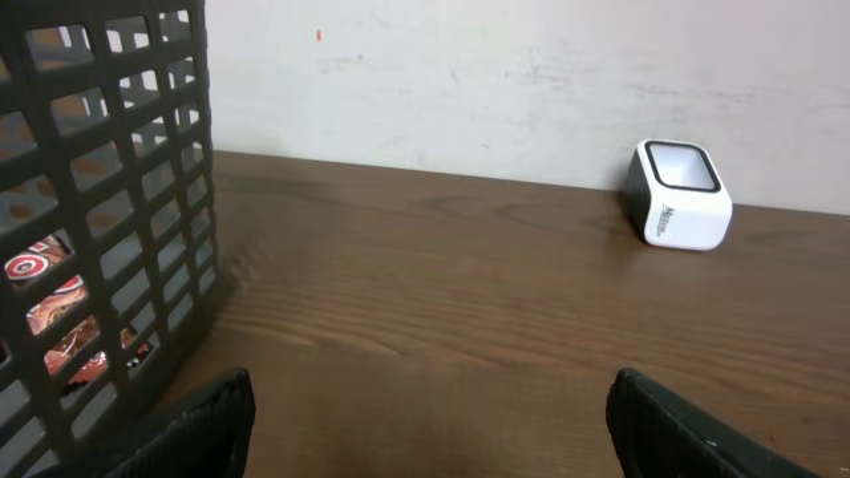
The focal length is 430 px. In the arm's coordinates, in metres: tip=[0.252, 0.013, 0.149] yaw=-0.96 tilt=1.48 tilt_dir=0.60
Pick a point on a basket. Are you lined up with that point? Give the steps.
Basket: at (93, 199)
Where the gripper would land if lowered straight down: below the image
Error right in the image ≈ -0.134 m
Error up in the image ≈ 0.093 m
Image right, in the arm's axes = (cos(yaw), sin(yaw)) = (cos(-0.96), sin(-0.96)) = (0.574, -0.819)
Image up, in the arm's axes = (-sin(yaw), cos(yaw)) = (0.819, 0.574)
Move = error right · image right + error up · image up = -0.134 · (0.574, -0.819) + 0.093 · (0.819, 0.574) = (-0.001, 0.163) m
New position = tip + move = (0.252, 0.013) + (-0.001, 0.163) = (0.251, 0.176) m
Length of the move = √((-0.001)² + 0.163²) = 0.163 m
Lined up (within 0.02 m)? 0.163 ≥ 0.02, so no
